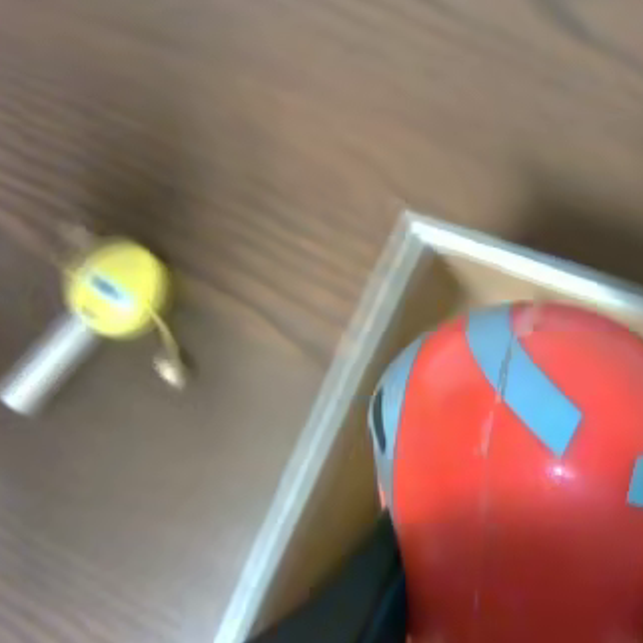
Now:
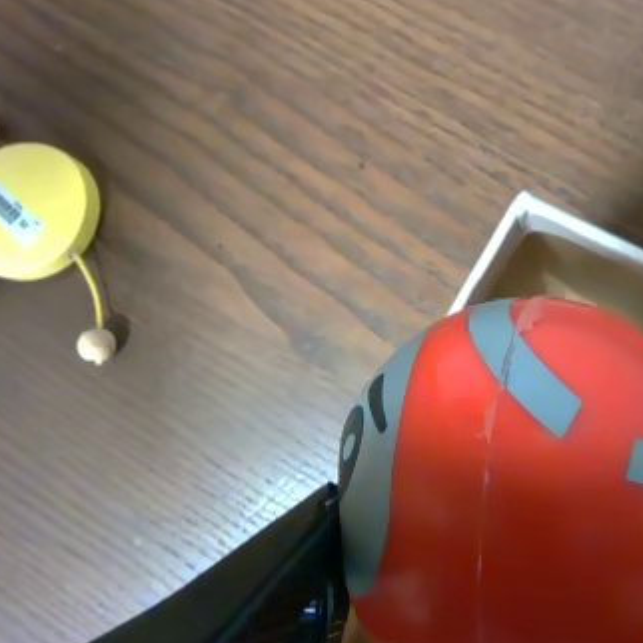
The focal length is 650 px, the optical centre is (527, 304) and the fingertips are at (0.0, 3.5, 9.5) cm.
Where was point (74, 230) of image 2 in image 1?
[150, 295]
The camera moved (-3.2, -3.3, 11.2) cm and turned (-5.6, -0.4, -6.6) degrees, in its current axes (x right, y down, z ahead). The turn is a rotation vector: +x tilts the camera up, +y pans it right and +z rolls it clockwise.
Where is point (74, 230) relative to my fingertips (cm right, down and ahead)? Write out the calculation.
Match in image 1: (150, 295)
Lens distortion: small
Corrected for the turn = (150, 295) rotated by (5.6, 0.4, 6.6) degrees = (160, 188)
Disparity in x = 160 − 74 = 86 px
Pixels from centre = 160 − 527 = -367 px
Depth = (focal length × move right − pixels from centre × move ahead) ÷ disparity = (650 × (-3.2) − (-367) × 11.2) ÷ 86 = (-2080 − (-4110.4)) ÷ 86 = 2030.4 ÷ 86 = 23.6 cm
Right of the camera ≈ -16.6 cm
Down from the camera ≈ -2.7 cm
From the fingertips = (right, down, depth) − fingertips = (-16.6, -2.7, 23.6) − (0.0, 3.5, 9.5) = (-16.6, -6.2, 14.1) cm
Between the fingers? no
